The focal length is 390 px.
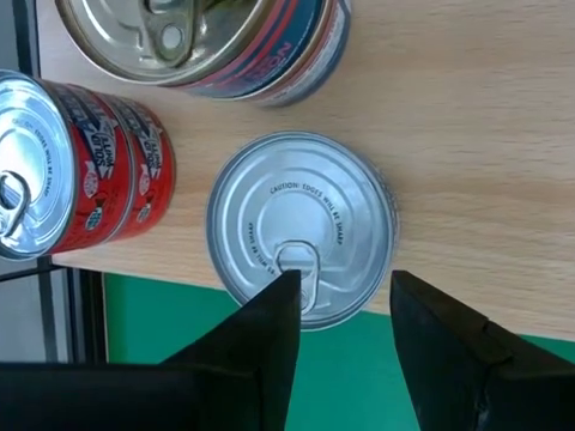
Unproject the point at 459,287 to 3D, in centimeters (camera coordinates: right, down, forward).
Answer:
(7.8, 3.3, 17.0)

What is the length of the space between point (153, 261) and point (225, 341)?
18.6cm

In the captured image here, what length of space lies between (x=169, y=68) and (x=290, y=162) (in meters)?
0.061

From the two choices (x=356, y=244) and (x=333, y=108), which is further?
(x=333, y=108)

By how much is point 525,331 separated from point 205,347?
15.6cm

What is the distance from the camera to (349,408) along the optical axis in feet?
0.809

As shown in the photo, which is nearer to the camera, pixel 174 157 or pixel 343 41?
pixel 343 41

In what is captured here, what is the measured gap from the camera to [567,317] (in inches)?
6.08

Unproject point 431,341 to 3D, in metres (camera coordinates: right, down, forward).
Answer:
(0.029, 0.026, 0.076)

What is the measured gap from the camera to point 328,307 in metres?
0.166

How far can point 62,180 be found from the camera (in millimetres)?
170

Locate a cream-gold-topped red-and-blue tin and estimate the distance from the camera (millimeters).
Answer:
(209, 43), 114 millimeters

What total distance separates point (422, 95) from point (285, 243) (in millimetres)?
89

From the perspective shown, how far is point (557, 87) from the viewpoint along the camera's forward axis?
14.8cm

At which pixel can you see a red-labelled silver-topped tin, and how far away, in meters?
[53, 162], 0.173 meters

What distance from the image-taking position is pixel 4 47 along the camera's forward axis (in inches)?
62.40

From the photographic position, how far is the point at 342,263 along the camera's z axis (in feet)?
0.531

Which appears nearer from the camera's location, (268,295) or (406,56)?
(268,295)

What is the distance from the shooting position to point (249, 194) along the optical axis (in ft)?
0.567
